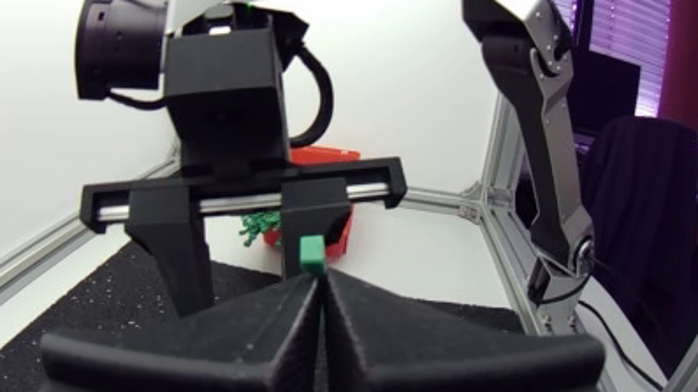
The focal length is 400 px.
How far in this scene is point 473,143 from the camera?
0.842m

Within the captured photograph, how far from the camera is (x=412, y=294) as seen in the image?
0.564m

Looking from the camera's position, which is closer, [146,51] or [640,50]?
[146,51]

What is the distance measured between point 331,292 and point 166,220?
0.337 feet

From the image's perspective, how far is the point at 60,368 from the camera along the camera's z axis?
1.39 inches

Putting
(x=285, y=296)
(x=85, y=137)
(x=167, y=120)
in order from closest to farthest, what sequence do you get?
(x=285, y=296) → (x=85, y=137) → (x=167, y=120)

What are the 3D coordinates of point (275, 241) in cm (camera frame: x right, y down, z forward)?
(-11.6, 7.3, 62.2)

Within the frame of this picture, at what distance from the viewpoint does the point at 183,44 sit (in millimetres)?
130

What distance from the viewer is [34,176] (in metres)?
0.460

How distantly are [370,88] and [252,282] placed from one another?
0.495 metres

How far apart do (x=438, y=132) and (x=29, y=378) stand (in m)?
0.832

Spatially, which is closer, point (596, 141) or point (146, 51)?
point (146, 51)

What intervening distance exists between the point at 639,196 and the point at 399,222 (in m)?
0.715

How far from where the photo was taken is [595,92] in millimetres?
1663

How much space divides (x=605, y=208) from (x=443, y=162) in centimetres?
50.2

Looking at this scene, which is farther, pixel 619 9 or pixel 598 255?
pixel 619 9

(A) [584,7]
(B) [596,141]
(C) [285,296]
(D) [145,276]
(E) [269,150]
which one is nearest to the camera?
(C) [285,296]

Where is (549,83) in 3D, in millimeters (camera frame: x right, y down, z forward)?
(189, -101, 328)

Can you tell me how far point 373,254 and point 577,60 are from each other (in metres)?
1.655

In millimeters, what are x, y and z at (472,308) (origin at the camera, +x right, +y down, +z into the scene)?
(171, 156, 519)

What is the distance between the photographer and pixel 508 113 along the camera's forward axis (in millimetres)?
775

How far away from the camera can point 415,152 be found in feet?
2.836

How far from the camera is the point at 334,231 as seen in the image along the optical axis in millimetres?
176
